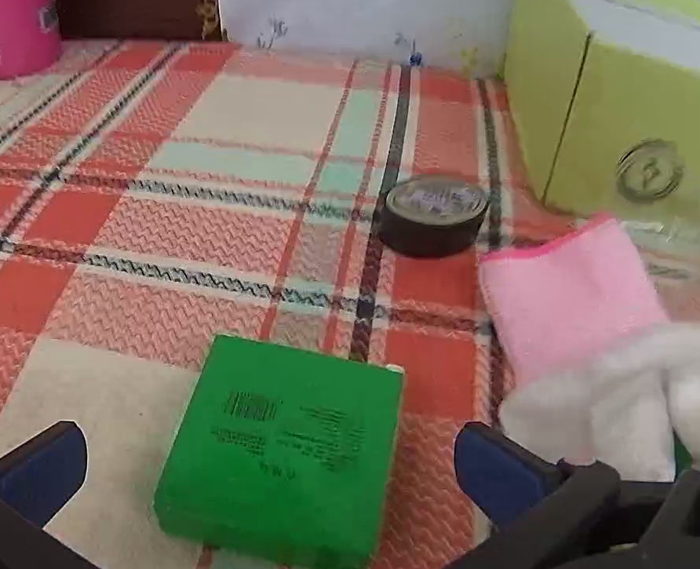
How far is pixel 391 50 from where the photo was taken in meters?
0.383

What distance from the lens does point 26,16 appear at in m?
0.323

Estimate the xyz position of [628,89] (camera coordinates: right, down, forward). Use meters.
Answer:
(0.119, -0.080, 0.216)

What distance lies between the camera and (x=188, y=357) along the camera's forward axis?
0.633 feet

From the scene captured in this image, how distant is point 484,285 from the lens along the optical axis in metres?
0.218

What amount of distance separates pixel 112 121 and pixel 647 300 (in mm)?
274

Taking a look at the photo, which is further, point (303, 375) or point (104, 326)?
point (104, 326)

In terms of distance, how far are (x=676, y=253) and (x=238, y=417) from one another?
0.225 metres

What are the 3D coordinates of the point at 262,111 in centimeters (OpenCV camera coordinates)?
(-4.7, -9.5, 30.8)

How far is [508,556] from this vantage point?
0.070m

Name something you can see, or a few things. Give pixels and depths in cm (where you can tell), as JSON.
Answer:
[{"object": "flat green box", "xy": [285, 459], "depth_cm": 15.2}, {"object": "white glove", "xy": [661, 382]}]

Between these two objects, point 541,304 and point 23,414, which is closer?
point 23,414

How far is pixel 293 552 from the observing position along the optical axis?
14.2 cm

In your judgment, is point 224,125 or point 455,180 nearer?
point 455,180

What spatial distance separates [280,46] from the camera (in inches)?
15.32

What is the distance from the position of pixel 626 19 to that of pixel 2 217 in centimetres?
38.6

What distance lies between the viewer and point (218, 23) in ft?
1.240

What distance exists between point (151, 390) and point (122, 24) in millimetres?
319
